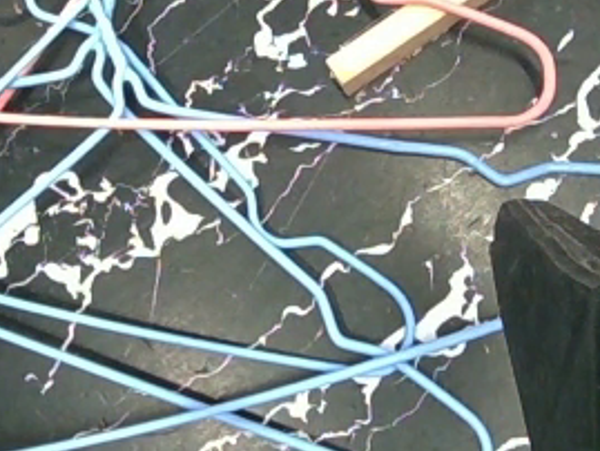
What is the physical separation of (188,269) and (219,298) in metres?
0.017

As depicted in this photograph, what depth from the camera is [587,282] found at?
0.110 m

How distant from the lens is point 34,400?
0.369 meters

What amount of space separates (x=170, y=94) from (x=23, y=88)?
6.6 centimetres

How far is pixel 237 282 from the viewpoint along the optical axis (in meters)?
0.357

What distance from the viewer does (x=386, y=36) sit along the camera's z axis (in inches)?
12.96

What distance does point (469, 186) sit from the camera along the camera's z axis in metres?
0.345

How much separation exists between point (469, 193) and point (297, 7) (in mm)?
104

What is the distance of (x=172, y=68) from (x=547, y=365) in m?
0.270

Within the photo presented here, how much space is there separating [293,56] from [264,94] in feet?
0.065

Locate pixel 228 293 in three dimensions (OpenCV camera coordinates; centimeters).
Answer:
(-2.9, 2.6, 35.8)

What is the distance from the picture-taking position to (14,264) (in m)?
0.373

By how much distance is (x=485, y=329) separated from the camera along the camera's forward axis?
33.7 centimetres

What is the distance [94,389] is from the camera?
365 millimetres

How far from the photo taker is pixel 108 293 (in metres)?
0.366

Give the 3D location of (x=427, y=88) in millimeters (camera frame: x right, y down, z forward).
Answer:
(51, -55, 350)

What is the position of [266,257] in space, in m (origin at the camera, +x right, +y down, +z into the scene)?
(-0.013, 0.012, 0.356)

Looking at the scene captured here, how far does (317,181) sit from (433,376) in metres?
0.087
